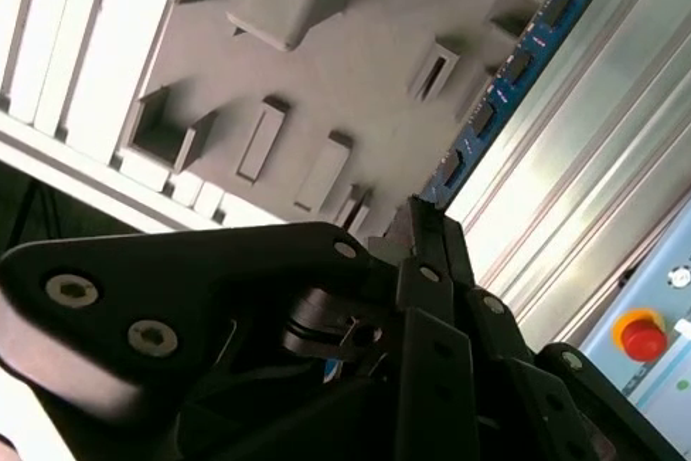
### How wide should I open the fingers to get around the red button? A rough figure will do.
3 cm

